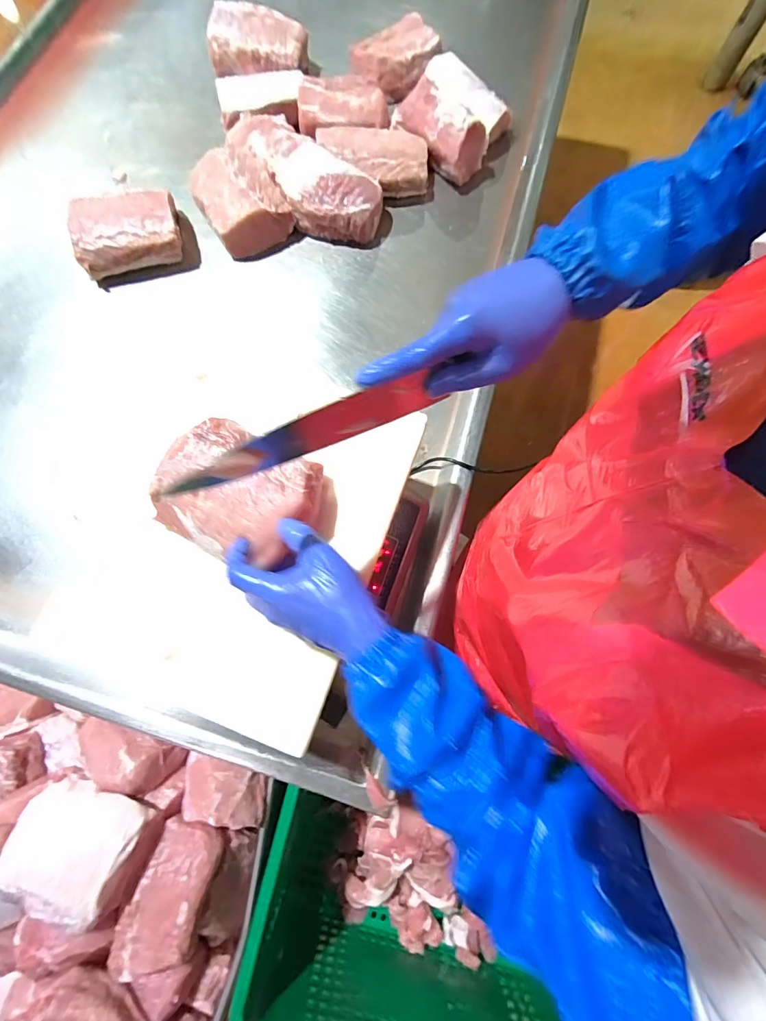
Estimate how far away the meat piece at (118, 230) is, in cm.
67.5
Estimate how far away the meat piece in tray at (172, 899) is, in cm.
51.3
